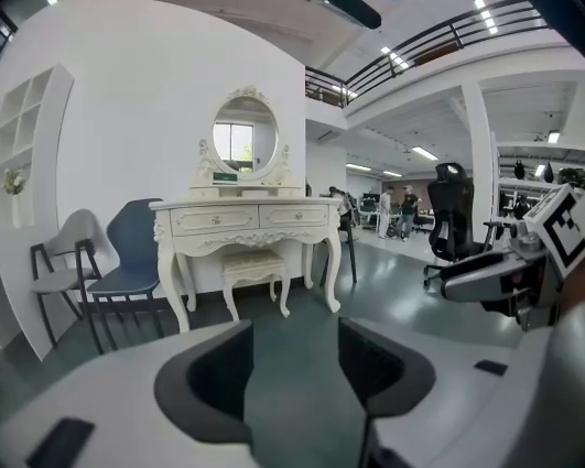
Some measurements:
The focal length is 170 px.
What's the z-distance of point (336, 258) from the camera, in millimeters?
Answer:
1004 mm
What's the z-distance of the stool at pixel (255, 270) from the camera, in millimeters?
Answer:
885 mm
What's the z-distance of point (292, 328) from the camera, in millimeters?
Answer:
919 mm
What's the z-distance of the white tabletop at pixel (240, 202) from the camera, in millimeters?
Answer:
734 mm
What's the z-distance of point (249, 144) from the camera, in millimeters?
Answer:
1076 mm
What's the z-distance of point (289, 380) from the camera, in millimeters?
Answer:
582 mm
